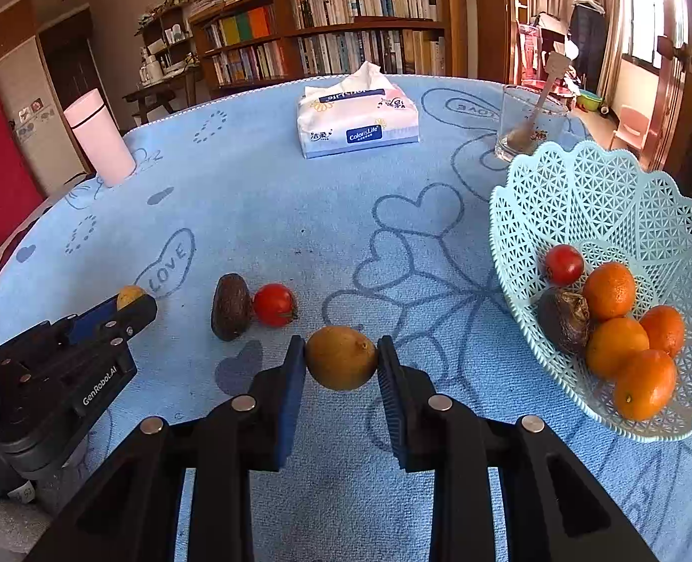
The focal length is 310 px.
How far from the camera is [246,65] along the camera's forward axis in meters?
1.42

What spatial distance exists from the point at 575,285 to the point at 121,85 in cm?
437.5

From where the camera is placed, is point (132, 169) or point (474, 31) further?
point (474, 31)

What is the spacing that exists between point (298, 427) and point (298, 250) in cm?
12.7

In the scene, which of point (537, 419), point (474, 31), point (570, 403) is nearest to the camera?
point (537, 419)

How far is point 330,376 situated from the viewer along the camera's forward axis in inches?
4.36

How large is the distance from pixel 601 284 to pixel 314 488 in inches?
7.49

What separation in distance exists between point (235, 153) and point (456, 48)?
1.00 m

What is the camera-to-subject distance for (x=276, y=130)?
1.181 feet

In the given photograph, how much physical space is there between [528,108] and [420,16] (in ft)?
3.39

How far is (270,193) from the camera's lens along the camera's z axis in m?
0.27

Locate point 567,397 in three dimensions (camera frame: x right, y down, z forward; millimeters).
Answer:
(124, 67, 131)

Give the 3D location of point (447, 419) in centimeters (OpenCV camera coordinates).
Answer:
(2.6, 3.6, 7.0)

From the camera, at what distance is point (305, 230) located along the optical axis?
236mm

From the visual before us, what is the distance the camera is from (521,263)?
174 mm

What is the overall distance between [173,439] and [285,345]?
0.12 metres

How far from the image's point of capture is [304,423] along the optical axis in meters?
0.15

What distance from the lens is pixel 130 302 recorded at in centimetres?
16.6

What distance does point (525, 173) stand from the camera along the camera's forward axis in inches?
7.07

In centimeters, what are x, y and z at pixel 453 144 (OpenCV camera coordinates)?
(11.7, -14.6, 29.5)

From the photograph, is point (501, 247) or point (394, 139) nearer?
point (501, 247)

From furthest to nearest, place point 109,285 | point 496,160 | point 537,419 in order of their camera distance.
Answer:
1. point 496,160
2. point 109,285
3. point 537,419

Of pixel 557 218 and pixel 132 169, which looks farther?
pixel 132 169
